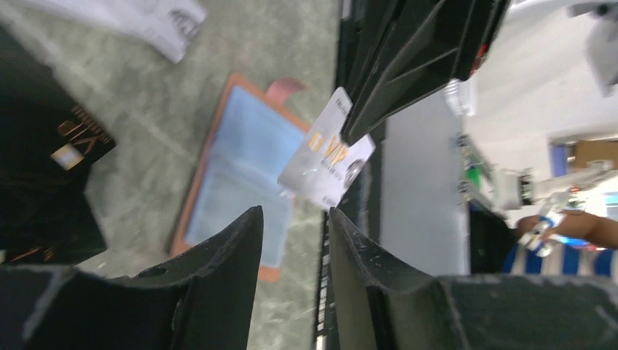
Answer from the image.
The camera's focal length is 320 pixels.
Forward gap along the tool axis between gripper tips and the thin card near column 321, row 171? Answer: About 3.2 centimetres.
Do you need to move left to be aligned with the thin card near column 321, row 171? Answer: No.
